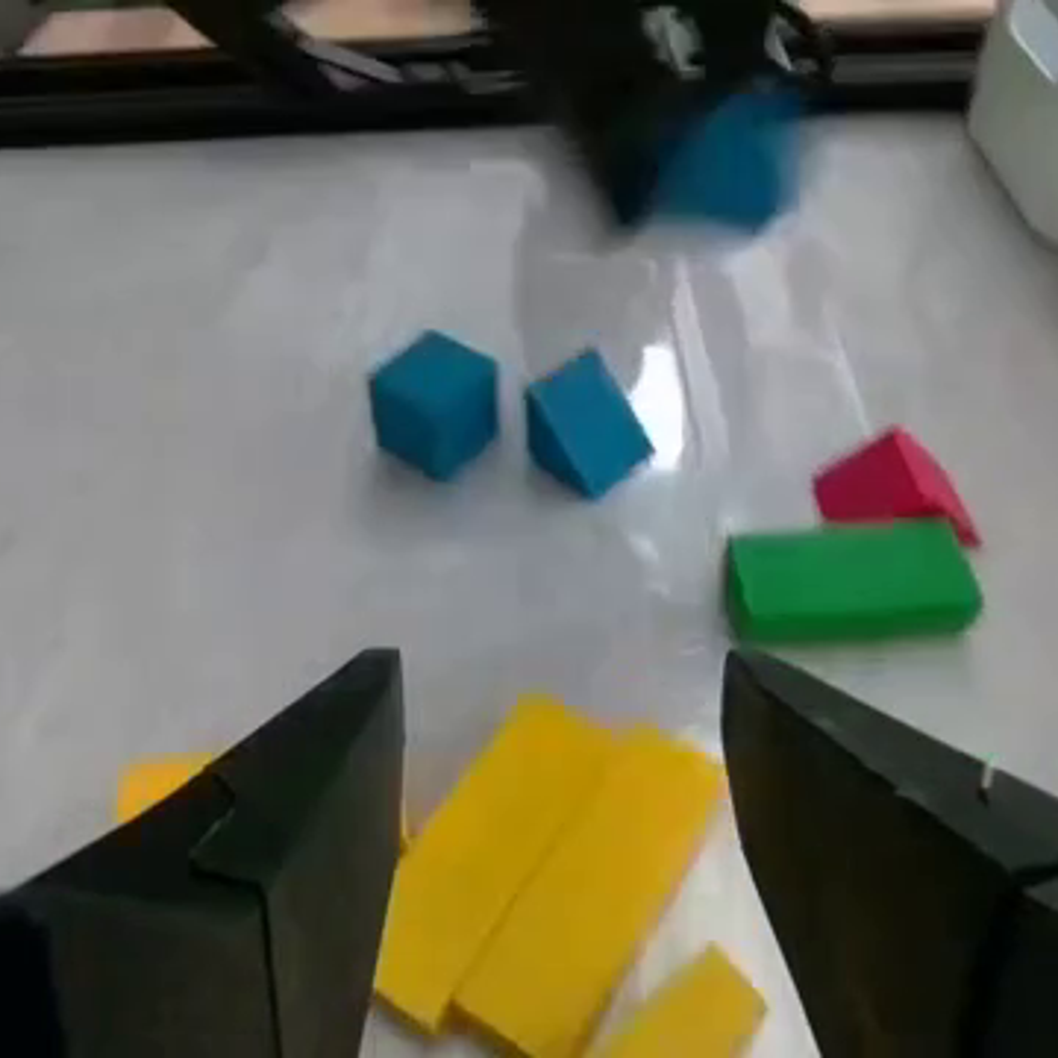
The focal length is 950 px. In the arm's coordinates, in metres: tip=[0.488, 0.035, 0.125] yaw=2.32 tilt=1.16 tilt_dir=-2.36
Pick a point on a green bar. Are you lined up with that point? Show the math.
Green bar: pixel (856, 577)
Going straight down, the gripper lands at: (554, 1011)
Offset right in the image: about 0.085 m
Offset up in the image: about 0.103 m
Image right, in the arm's axes = (cos(yaw), sin(yaw)) = (cos(2.32), sin(2.32)) = (-0.681, 0.732)
Image up, in the arm's axes = (-sin(yaw), cos(yaw)) = (-0.732, -0.681)
Move = offset right * image right + offset up * image up = 0.085 * (-0.681, 0.732) + 0.103 * (-0.732, -0.681) = (-0.133, -0.008) m
Goal = tip + move = (0.488, 0.035) + (-0.133, -0.008) = (0.355, 0.027) m
Length of the move = sqrt((-0.133)^2 + (-0.008)^2) = 0.133 m
Lined up (within 0.02 m)? 0.133 >= 0.02, so no
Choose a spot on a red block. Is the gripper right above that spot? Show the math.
Red block: pixel (889, 480)
Going straight down, the gripper lands at: (554, 1011)
Offset right in the image: about 0.102 m
Offset up in the image: about 0.135 m
Image right, in the arm's axes = (cos(yaw), sin(yaw)) = (cos(2.32), sin(2.32)) = (-0.681, 0.732)
Image up, in the arm's axes = (-sin(yaw), cos(yaw)) = (-0.732, -0.681)
Move = offset right * image right + offset up * image up = 0.102 * (-0.681, 0.732) + 0.135 * (-0.732, -0.681) = (-0.168, -0.017) m
Goal = tip + move = (0.488, 0.035) + (-0.168, -0.017) = (0.320, 0.018) m
Length of the move = sqrt((-0.168)^2 + (-0.017)^2) = 0.169 m
Lined up (within 0.02 m)? 0.169 >= 0.02, so no
